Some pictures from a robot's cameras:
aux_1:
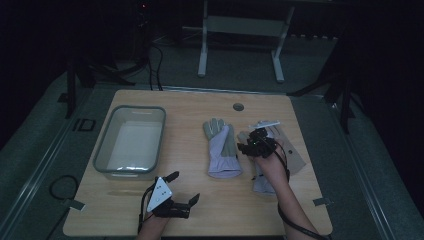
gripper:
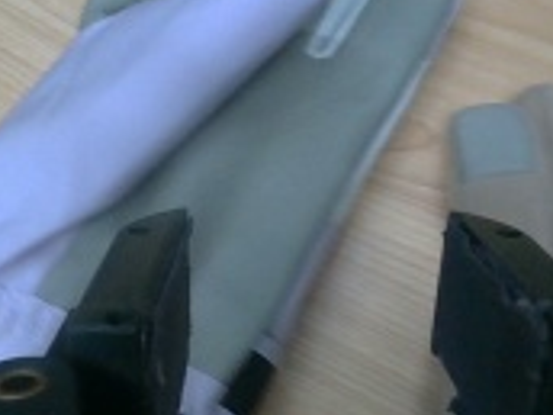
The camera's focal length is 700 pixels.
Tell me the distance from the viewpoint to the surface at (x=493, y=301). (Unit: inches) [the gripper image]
Approximately 3.2 inches.
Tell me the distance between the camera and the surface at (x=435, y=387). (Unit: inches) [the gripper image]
Approximately 7.3 inches.
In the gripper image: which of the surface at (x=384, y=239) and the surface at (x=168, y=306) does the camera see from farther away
The surface at (x=384, y=239).
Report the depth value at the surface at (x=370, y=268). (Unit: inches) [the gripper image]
Approximately 7.9 inches.
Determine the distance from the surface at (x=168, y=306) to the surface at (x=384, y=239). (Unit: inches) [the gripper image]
Approximately 5.1 inches.
